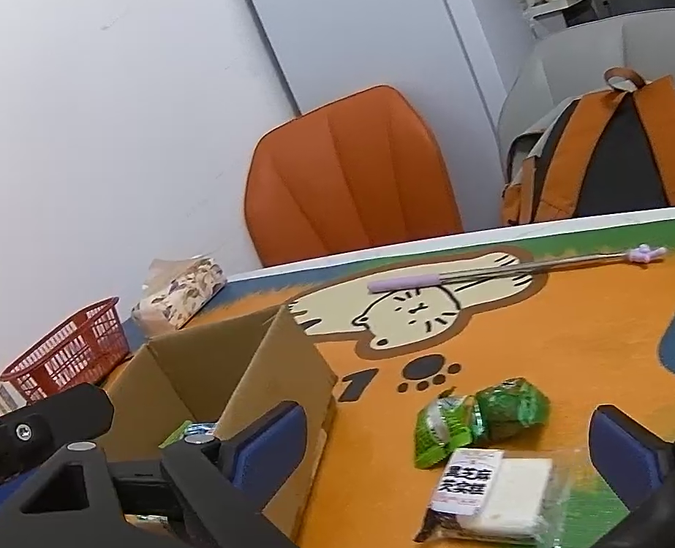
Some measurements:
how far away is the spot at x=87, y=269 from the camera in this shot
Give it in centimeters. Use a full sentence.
The estimated depth of the spot at x=87, y=269 from the camera is 98.1 cm.
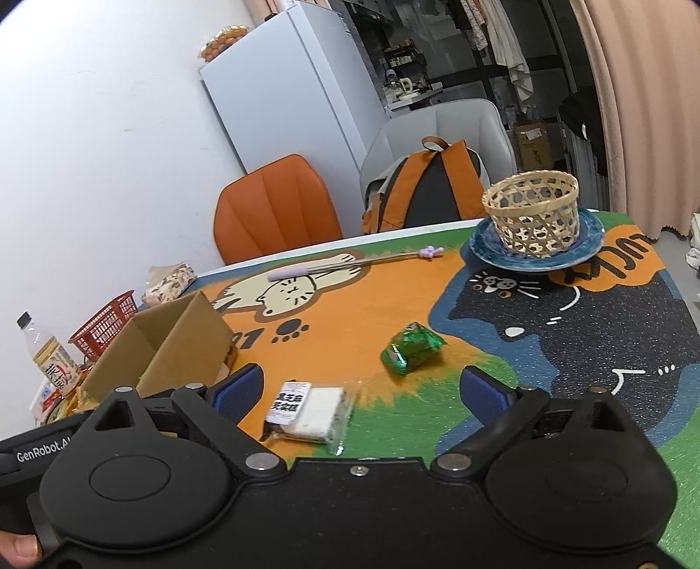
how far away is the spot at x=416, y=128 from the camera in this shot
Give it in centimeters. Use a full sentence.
The estimated depth of the spot at x=416, y=128 from the camera is 85.0 cm.
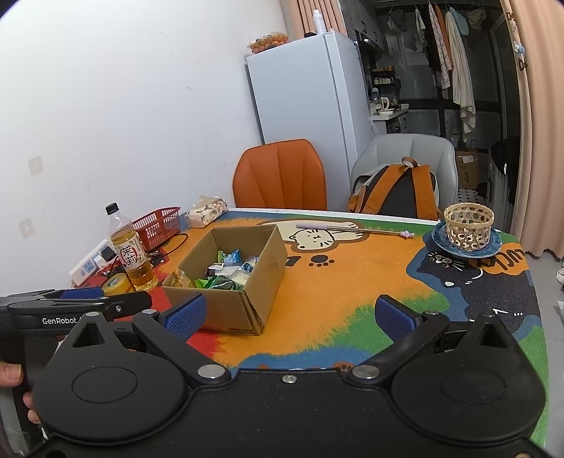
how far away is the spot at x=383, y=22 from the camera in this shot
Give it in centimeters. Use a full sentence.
The estimated depth of the spot at x=383, y=22 from the camera is 229.0 cm.
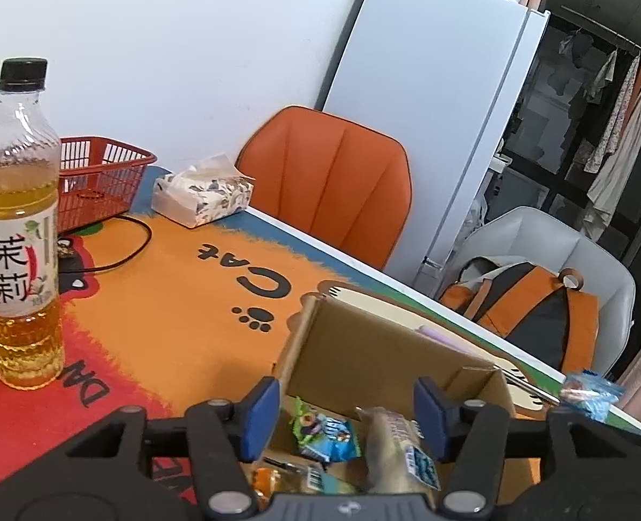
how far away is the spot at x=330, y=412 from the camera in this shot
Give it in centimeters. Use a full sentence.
The estimated depth of the spot at x=330, y=412 from the camera is 31.3 cm.
